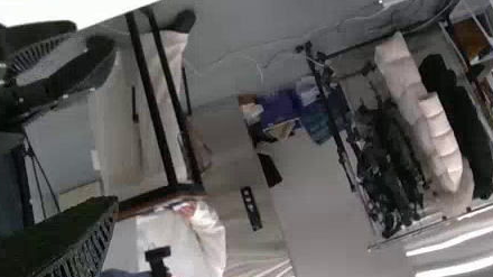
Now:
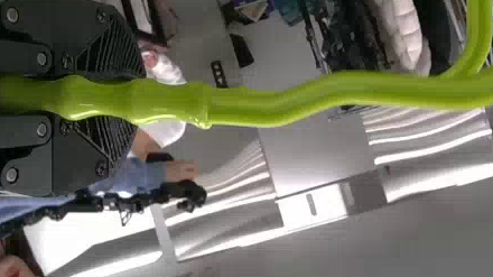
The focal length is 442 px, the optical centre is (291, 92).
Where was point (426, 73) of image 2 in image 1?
[470, 194]
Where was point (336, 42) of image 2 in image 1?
[372, 166]
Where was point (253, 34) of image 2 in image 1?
[280, 151]
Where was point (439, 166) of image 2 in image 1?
out of view
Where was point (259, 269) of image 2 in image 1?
out of view
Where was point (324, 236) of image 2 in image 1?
out of view
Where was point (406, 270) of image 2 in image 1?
out of view
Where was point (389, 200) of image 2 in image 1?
out of view
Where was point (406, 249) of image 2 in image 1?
out of view
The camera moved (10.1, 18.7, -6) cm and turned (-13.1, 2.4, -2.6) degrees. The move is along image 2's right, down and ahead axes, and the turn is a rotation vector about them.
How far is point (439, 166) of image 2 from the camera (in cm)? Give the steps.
In image 1: out of view, so can't triangulate
Depth: about 374.7 cm
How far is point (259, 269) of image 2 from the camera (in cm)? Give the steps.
In image 1: out of view, so can't triangulate
Depth: about 391.4 cm
